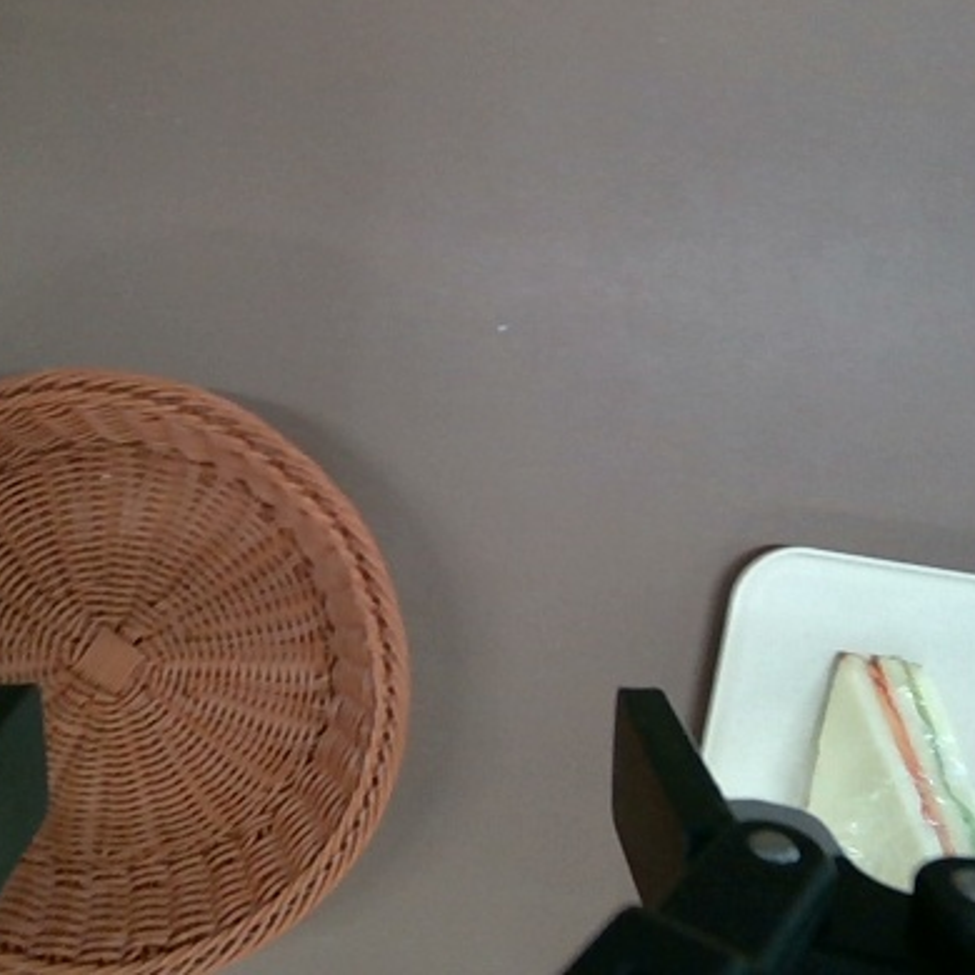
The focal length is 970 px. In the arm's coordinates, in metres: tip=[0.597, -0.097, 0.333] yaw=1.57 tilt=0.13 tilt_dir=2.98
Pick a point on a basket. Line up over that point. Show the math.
Basket: pixel (106, 538)
Going straight down, the gripper lands at: (368, 468)
Error right in the image: about -0.130 m
Error up in the image: about -0.031 m
Image right, in the arm's axes = (cos(yaw), sin(yaw)) = (cos(1.57), sin(1.57)) = (0.001, 1.000)
Image up, in the arm's axes = (-sin(yaw), cos(yaw)) = (-1.000, 0.001)
Move = error right * image right + error up * image up = -0.130 * (0.001, 1.000) + (-0.031) * (-1.000, 0.001) = (0.031, -0.130) m
Target = tip + move = (0.597, -0.097) + (0.031, -0.130) = (0.628, -0.227) m
Length of the move = sqrt(0.031^2 + (-0.130)^2) = 0.134 m
Lined up to begin with (within 0.02 m)? 0.134 >= 0.02, so no
